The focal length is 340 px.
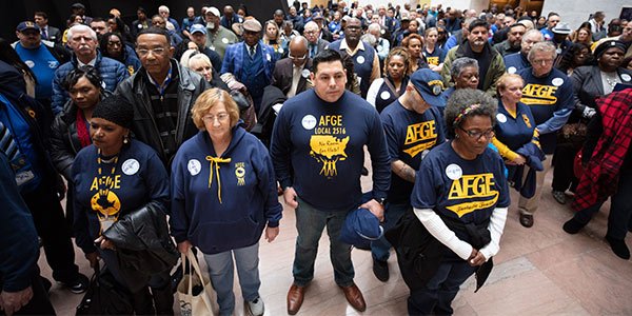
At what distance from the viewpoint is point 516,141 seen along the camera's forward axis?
316cm

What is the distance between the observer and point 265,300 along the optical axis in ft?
9.48

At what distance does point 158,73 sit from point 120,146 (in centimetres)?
64

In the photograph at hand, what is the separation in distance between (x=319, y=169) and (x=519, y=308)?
7.07ft

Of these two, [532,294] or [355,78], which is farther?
[355,78]

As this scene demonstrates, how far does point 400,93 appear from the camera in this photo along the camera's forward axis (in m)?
3.59

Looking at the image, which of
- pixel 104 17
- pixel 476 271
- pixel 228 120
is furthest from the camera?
pixel 104 17

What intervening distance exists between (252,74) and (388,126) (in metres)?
2.73

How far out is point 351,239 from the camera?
235cm

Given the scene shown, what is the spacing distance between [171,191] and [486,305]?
269 centimetres

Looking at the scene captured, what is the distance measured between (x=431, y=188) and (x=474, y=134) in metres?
0.42

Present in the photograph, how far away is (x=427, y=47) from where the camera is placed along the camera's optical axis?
5.80m

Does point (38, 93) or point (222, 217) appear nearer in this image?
point (222, 217)

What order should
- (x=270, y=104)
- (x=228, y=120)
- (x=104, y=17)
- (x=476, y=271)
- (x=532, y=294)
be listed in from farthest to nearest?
(x=104, y=17), (x=270, y=104), (x=532, y=294), (x=476, y=271), (x=228, y=120)

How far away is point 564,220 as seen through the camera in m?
4.07

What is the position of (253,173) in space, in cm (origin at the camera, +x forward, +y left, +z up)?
(215, 40, -10)

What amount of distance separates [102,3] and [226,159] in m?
13.7

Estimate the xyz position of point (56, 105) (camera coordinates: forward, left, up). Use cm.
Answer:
(304, 232, 47)

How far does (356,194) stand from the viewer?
8.09ft

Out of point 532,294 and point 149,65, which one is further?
point 532,294

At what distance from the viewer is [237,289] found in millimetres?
2994

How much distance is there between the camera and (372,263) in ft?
10.8

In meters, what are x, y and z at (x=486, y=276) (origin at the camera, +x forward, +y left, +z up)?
(2.50, -1.25, -0.87)
